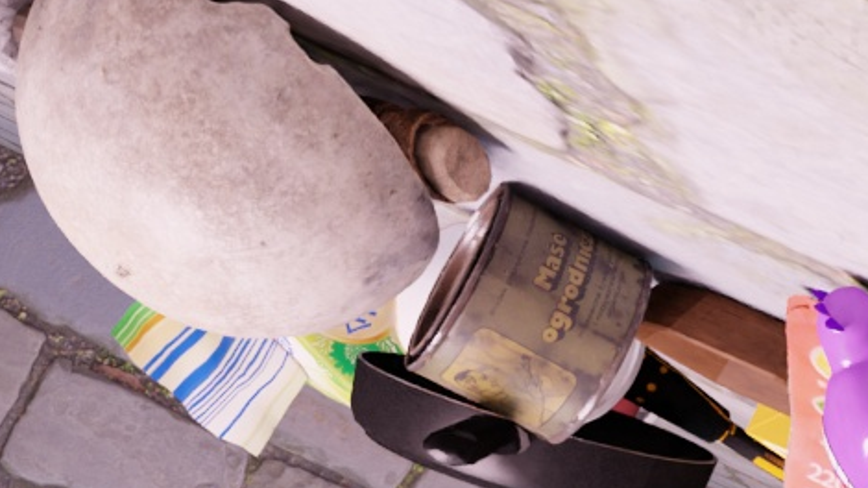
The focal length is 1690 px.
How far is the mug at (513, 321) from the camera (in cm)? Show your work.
Endpoints: (463, 302), (631, 385)
True size ≈ 9.3 cm
Size in the image = sqrt((631 - 463)^2 + (385 - 302)^2) = 187 px
Distance = focal length * true size / size in the image = 1690 * 9.3 / 187 = 84.0 cm
